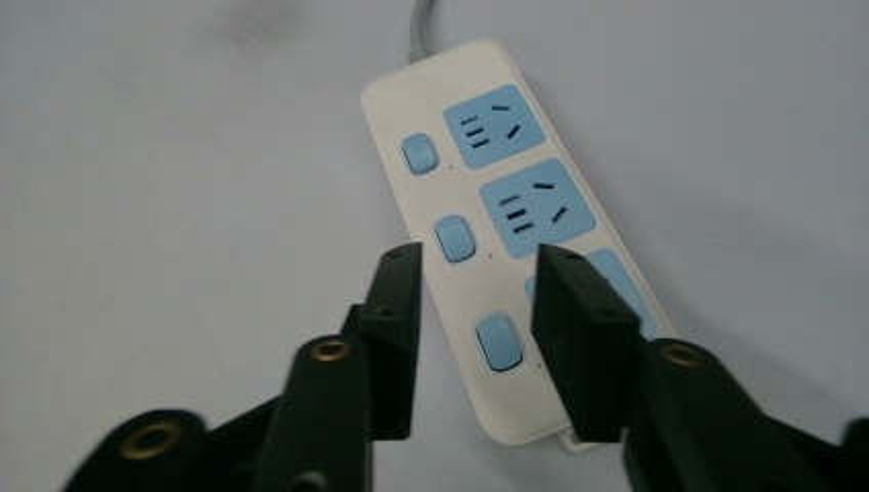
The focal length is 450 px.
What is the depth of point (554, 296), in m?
0.09
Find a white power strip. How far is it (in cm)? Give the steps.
Position in the image: (492, 191)
Opposite edges: (427, 279), (603, 211)
Apparent size = √((603 − 427)² + (279 − 211)²) = 189 px
Real size ≈ 7.0 cm
Depth = focal length × real size ÷ apparent size = 450 × 7.0 ÷ 189 = 16.7 cm
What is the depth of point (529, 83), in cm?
22.7
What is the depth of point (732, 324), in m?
0.17
